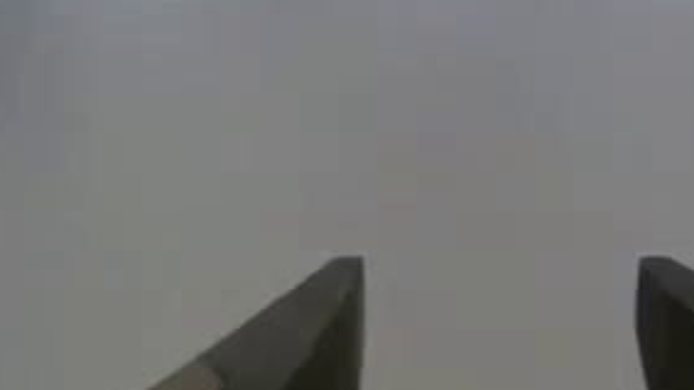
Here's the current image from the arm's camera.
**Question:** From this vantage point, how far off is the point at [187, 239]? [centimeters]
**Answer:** Its depth is about 33.2 cm.

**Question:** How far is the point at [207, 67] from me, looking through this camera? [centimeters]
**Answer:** About 39.1 cm from the camera.

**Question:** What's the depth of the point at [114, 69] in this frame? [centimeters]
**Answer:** Roughly 39.2 cm from the viewpoint.

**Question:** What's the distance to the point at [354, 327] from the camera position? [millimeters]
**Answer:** Roughly 95 mm.

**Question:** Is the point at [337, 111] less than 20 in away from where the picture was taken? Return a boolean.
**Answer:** true

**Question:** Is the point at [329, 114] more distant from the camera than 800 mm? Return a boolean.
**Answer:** false

